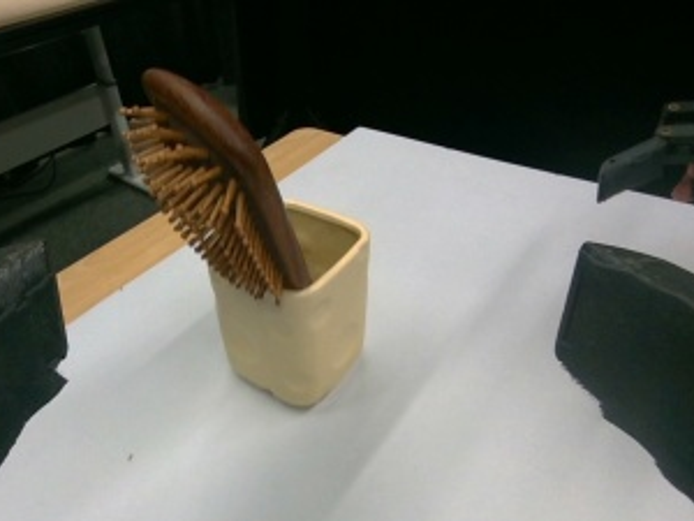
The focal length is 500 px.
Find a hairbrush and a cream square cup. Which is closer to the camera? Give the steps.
Hairbrush: pixel (202, 163), depth ≈ 22.6 cm
Cream square cup: pixel (294, 339), depth ≈ 29.4 cm
Compare the depths: 22.6 < 29.4
Answer: hairbrush
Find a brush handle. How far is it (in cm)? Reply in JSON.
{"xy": [202, 116], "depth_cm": 20.8}
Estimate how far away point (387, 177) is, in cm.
57.3
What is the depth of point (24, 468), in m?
0.327
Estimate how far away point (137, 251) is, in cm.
53.4
